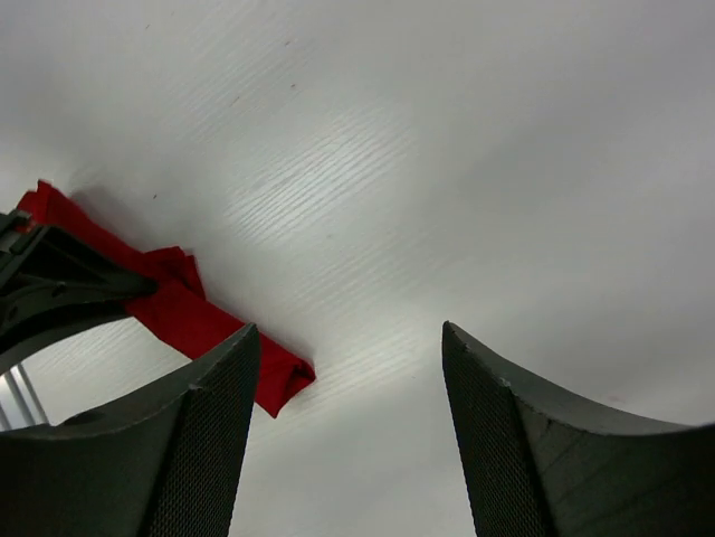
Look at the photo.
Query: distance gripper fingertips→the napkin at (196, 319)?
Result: 20.6 centimeters.
